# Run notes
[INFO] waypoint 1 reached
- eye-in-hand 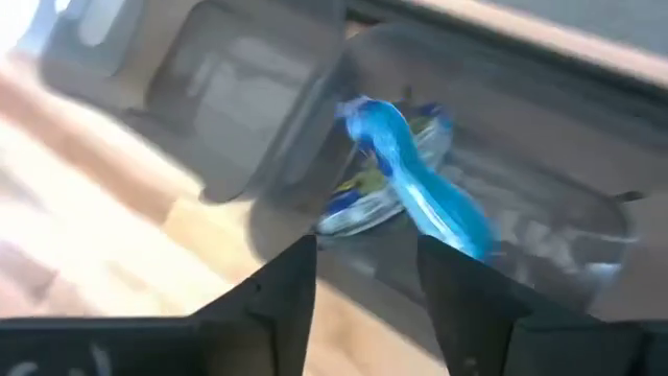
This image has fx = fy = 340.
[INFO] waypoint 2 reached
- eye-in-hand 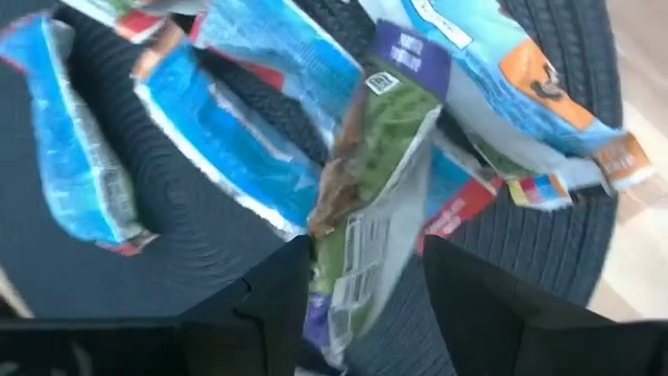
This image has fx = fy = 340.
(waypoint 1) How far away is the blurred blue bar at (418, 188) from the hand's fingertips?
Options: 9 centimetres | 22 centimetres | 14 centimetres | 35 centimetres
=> 9 centimetres
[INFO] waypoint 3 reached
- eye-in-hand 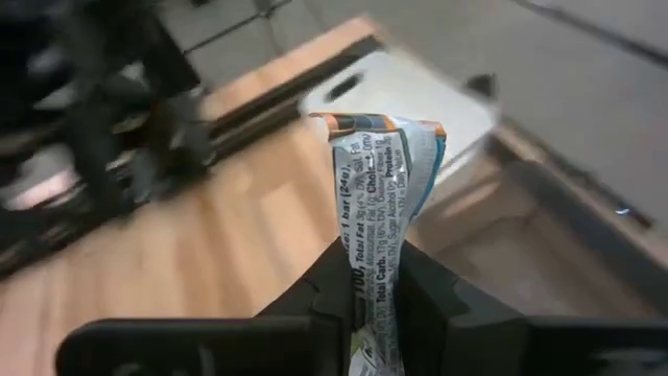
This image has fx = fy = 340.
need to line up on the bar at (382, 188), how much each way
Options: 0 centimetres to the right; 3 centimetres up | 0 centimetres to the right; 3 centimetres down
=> 0 centimetres to the right; 3 centimetres up
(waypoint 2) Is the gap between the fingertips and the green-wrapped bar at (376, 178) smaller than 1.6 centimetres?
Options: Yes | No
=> No
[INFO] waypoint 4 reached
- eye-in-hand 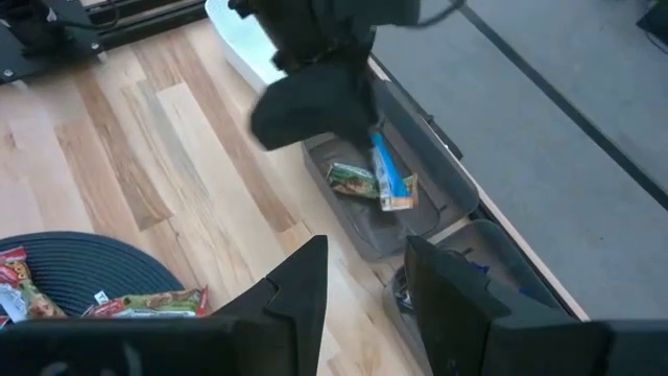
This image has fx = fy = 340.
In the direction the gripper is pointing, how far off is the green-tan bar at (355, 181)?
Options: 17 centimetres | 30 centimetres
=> 30 centimetres
